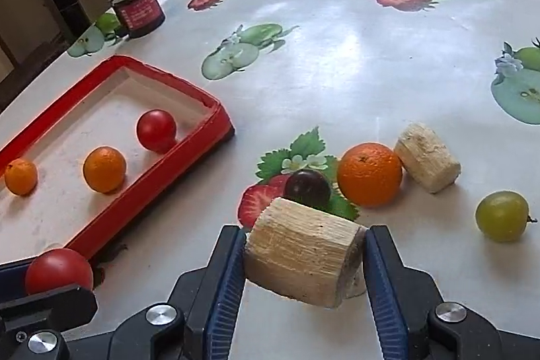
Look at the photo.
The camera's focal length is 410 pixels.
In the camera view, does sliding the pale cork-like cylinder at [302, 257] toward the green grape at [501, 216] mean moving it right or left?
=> Right
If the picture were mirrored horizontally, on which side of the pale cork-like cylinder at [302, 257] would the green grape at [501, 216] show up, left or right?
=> Left
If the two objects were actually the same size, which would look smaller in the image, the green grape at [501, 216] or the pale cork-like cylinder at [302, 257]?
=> The green grape
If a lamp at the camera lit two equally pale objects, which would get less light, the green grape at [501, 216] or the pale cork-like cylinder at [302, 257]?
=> The green grape
